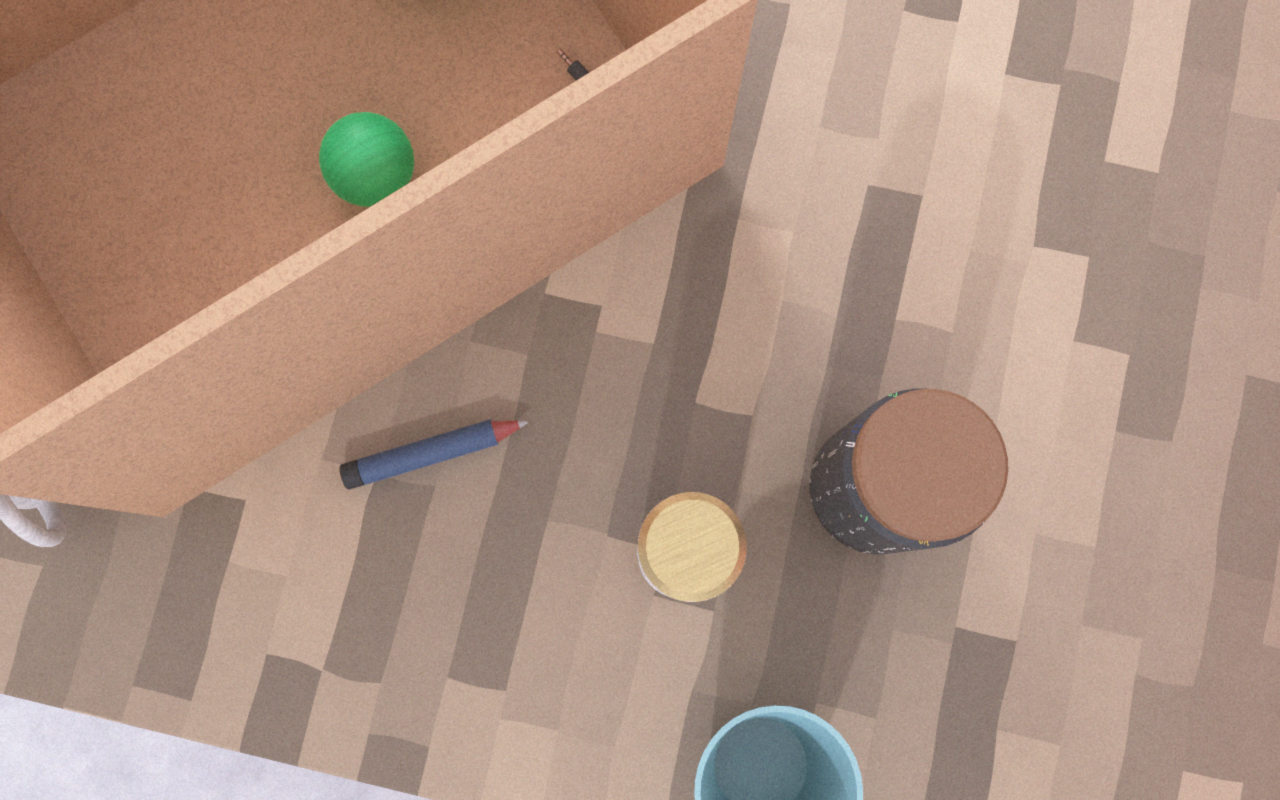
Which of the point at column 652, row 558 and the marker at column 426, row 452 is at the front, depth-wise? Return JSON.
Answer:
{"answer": "point at column 652, row 558"}
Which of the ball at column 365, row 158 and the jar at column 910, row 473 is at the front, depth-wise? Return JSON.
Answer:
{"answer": "jar"}
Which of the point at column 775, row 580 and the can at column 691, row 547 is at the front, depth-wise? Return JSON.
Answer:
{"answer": "can at column 691, row 547"}
